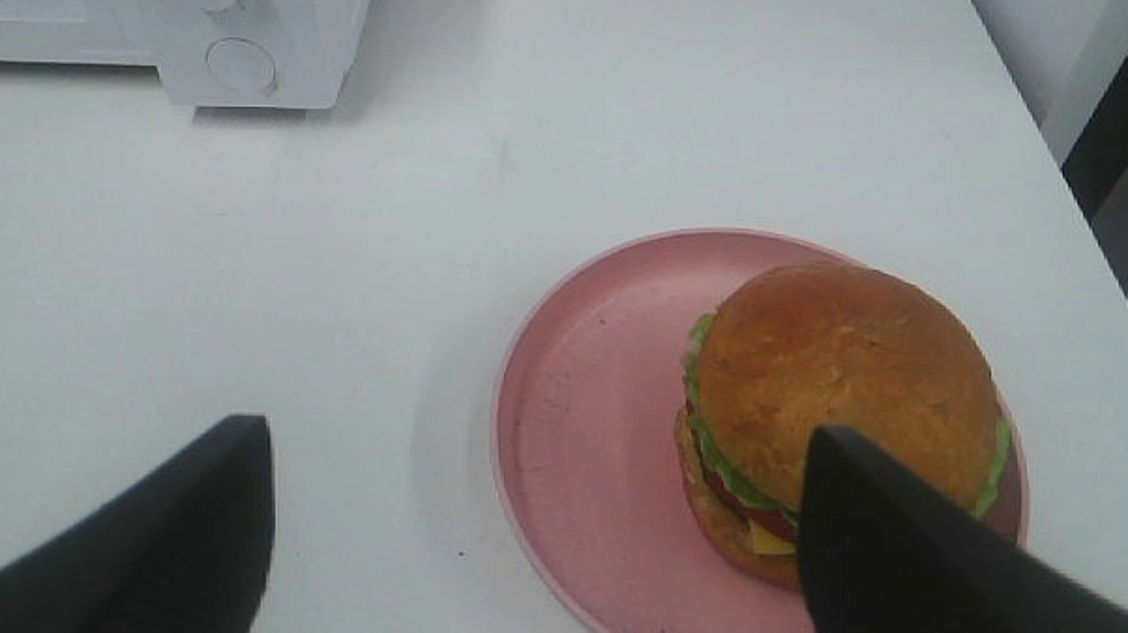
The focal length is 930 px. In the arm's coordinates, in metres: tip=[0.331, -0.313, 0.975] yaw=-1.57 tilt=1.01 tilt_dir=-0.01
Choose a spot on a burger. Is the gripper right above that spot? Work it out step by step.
Burger: at (846, 392)
Where the gripper would land: below the image
Gap right in the image ≈ 0.095 m
Gap up in the image ≈ 0.086 m
Image right, in the arm's axes = (cos(yaw), sin(yaw)) = (cos(-1.57), sin(-1.57)) = (0.001, -1.000)
Image up, in the arm's axes = (-sin(yaw), cos(yaw)) = (1.000, 0.001)
Move = gap right × image right + gap up × image up = 0.095 × (0.001, -1.000) + 0.086 × (1.000, 0.001) = (0.086, -0.095) m
New position = tip + move = (0.331, -0.313) + (0.086, -0.095) = (0.417, -0.408) m
Length of the move = √(0.086² + (-0.095)²) = 0.128 m
Lined up (within 0.02 m)? 0.128 ≥ 0.02, so no
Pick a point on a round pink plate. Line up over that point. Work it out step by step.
Round pink plate: at (581, 426)
Where the gripper would land: below the image
Gap right in the image ≈ 0.025 m
Gap up in the image ≈ 0.129 m
Image right, in the arm's axes = (cos(yaw), sin(yaw)) = (cos(-1.57), sin(-1.57)) = (0.001, -1.000)
Image up, in the arm's axes = (-sin(yaw), cos(yaw)) = (1.000, 0.001)
Move = gap right × image right + gap up × image up = 0.025 × (0.001, -1.000) + 0.129 × (1.000, 0.001) = (0.129, -0.025) m
New position = tip + move = (0.331, -0.313) + (0.129, -0.025) = (0.460, -0.338) m
Length of the move = √(0.129² + (-0.025)²) = 0.131 m
Lined up before the move (within 0.02 m)? 0.131 ≥ 0.02, so no
